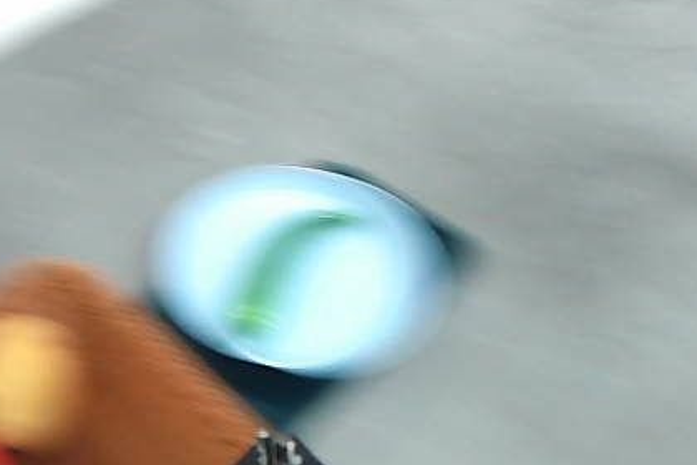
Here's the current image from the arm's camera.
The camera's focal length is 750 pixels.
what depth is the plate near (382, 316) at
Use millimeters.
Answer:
580 mm.
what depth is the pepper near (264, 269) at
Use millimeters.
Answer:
611 mm.
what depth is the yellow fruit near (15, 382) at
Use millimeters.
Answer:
473 mm.
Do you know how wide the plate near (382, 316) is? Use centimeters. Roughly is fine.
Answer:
24 cm.
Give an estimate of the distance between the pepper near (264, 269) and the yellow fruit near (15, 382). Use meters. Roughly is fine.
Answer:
0.22 m.
